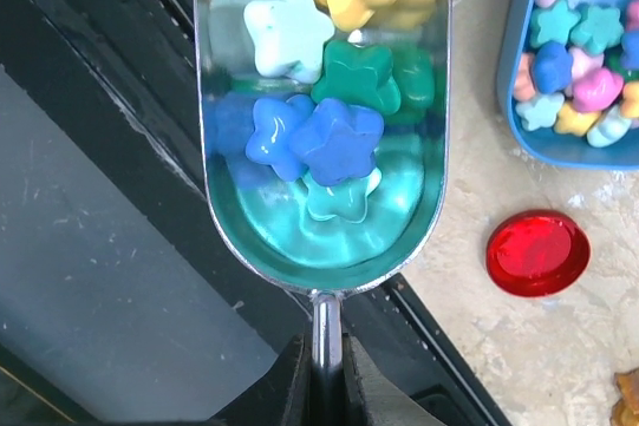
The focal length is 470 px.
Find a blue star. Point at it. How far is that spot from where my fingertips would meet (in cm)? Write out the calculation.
Where the fingertips would meet: pixel (327, 337), depth ≈ 14.9 cm
Blue star: pixel (337, 141), depth ≈ 10.9 cm
Forward = object depth - fingertip depth = 10.9 - 14.9 = -4.0 cm
Right of the fingertips ≈ 0.3 cm
Down from the fingertips ≈ -5.1 cm
Total distance = sqrt(forward^2 + right^2 + down^2) = sqrt((-4.0)^2 + 0.3^2 + (-5.1)^2) = 6.5 cm
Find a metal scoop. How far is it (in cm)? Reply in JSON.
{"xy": [223, 43], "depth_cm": 11.0}
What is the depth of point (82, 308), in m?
0.393
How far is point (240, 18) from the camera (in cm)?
10.9
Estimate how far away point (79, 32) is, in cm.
26.5
